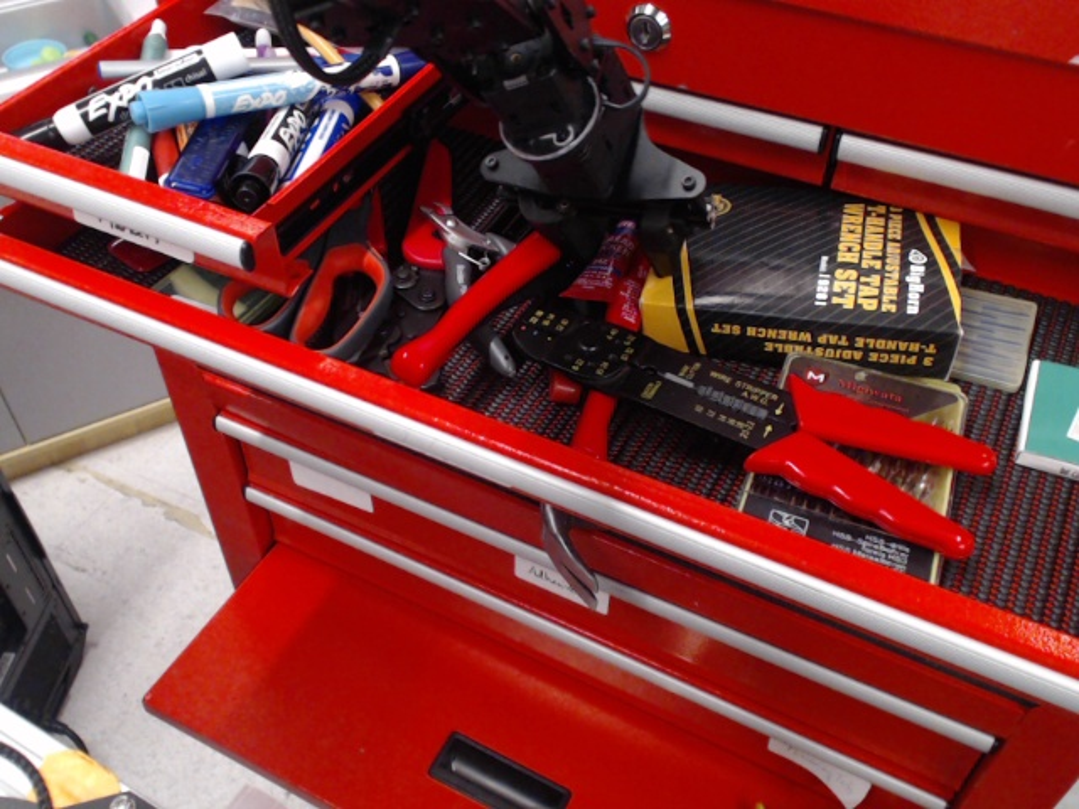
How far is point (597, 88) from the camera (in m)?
0.382
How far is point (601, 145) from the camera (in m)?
0.398
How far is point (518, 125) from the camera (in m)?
0.375
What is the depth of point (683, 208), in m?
0.425
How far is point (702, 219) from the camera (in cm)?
42.2
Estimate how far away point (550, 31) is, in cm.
32.9
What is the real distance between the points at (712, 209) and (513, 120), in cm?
9.7
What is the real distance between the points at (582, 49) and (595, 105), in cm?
2.6
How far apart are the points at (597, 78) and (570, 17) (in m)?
0.037
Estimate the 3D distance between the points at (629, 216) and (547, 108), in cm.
8.7
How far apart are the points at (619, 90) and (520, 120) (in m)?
0.054
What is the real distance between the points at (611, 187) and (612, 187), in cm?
0.2
